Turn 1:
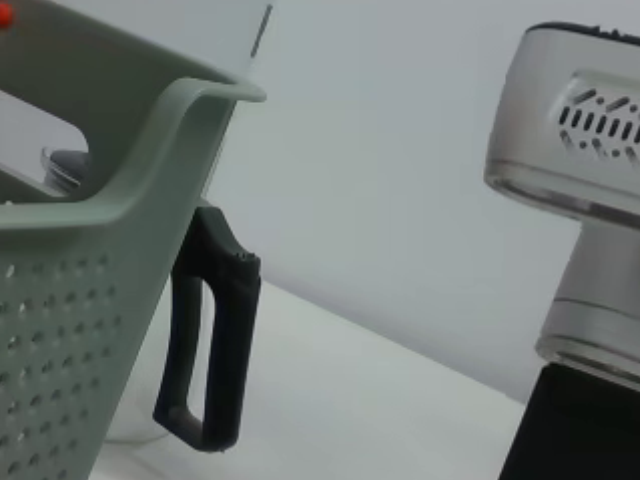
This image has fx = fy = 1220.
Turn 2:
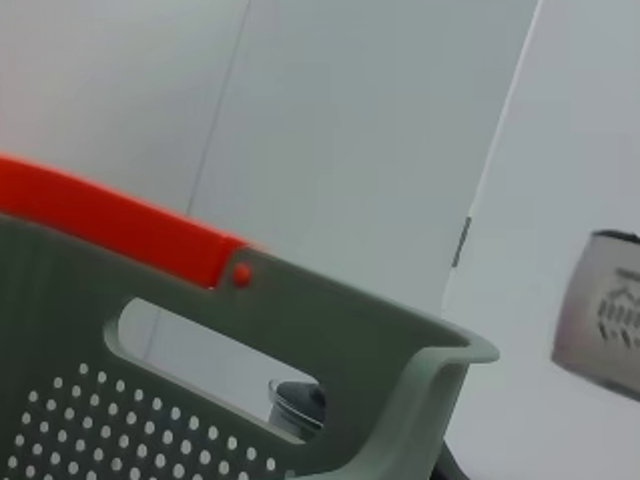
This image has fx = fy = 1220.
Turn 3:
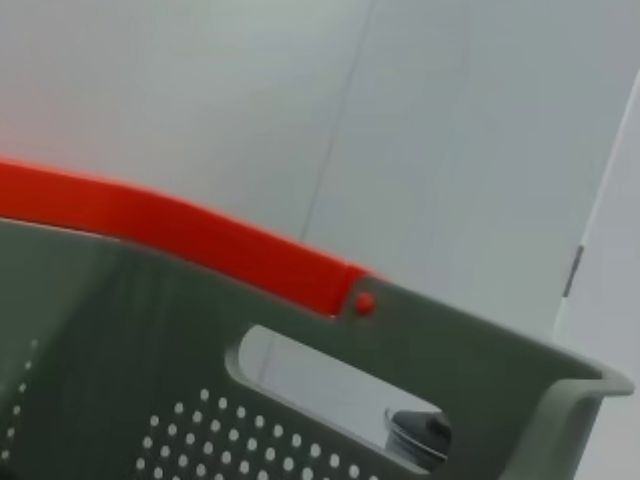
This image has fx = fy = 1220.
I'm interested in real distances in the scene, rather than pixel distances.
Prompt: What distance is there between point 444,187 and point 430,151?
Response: ~3.7 centimetres

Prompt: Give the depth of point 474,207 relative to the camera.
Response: Its depth is about 83.4 centimetres.

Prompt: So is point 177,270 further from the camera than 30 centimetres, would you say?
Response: Yep.

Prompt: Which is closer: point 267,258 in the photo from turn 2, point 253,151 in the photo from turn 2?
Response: Looks like point 267,258 in the photo from turn 2.

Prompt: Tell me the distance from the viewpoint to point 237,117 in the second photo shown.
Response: Somewhere near 68.5 centimetres.

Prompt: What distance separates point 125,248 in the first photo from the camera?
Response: Roughly 33.2 centimetres.

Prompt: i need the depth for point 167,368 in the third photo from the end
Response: The camera is 55.9 centimetres from point 167,368 in the third photo from the end.

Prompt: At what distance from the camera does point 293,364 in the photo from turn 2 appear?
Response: Depth: 45.8 centimetres.

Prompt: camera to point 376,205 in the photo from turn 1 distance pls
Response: Roughly 96.3 centimetres from the viewpoint.

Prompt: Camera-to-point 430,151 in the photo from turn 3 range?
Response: Roughly 76.5 centimetres.

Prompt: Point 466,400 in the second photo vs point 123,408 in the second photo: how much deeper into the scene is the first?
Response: Something like 52.0 centimetres.

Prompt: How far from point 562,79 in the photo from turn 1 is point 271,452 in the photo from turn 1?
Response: The distance is about 36.3 centimetres.

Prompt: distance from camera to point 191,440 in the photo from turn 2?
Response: It's 48.2 centimetres away.

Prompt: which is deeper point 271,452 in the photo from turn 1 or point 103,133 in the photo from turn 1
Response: Point 271,452 in the photo from turn 1 is the farther one.

